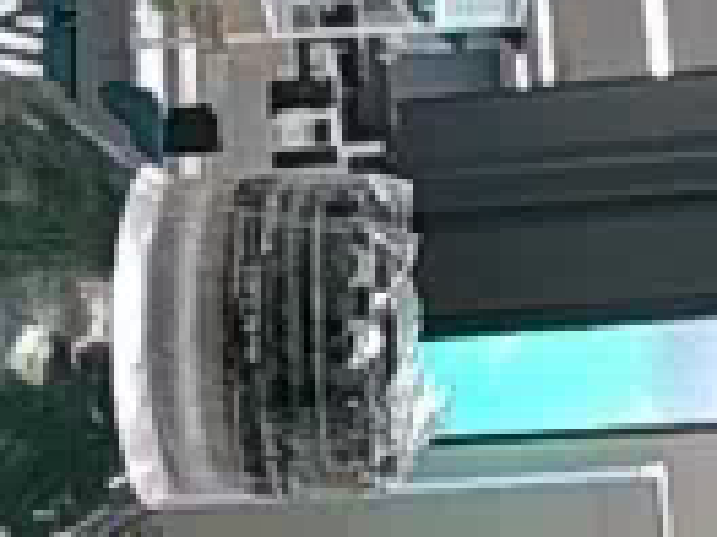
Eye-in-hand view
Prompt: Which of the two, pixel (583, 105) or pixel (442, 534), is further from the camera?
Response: Pixel (442, 534).

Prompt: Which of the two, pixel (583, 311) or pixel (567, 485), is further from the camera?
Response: Pixel (567, 485).

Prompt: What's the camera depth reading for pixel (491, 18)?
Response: Roughly 2.56 m.

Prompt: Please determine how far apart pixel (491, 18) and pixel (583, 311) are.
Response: Roughly 1.11 m.

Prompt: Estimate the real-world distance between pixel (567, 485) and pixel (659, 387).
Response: Roughly 0.27 m.

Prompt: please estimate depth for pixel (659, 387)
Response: Roughly 2.26 m.

